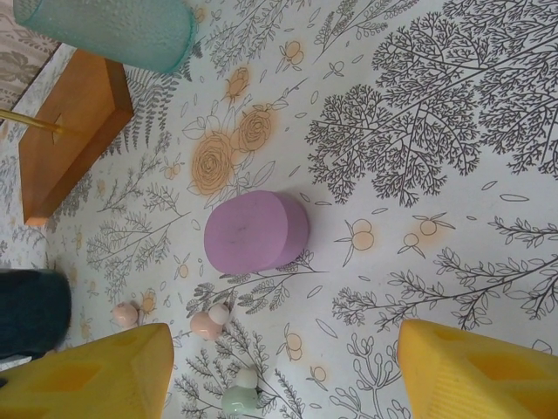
**Is the arm lined up on the purple case at x=255, y=231, give or take 3 cm?**
yes

**How long is a straight line from the fingertips to the dark cup at x=30, y=310? Tell me briefly.**
Approximately 31.5 cm.

**What's the along-axis gap between the gripper tips and the purple case at x=255, y=231? Tell me briefly.**
7.9 cm in the pointing direction.

